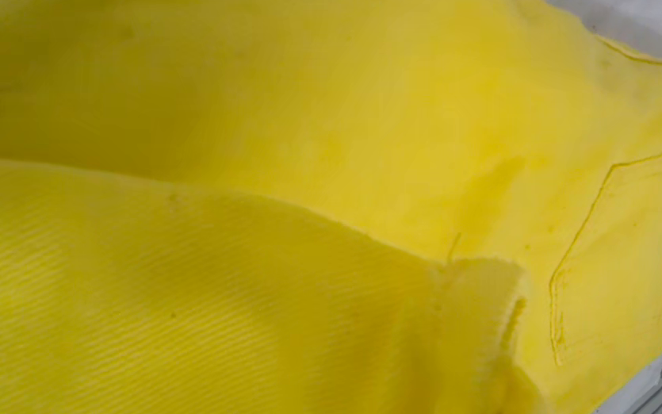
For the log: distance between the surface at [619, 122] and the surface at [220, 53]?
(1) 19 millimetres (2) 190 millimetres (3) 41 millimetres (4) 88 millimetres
(2)

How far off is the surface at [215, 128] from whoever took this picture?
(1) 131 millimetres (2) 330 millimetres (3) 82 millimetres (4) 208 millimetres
(1)

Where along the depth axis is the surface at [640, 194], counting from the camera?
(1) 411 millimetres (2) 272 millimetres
(2)

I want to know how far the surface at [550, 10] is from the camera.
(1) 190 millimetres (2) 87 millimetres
(1)

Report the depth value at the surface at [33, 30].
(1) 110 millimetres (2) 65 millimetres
(1)

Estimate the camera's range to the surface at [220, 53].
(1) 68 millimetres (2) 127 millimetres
(2)

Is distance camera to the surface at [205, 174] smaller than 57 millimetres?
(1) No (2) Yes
(1)

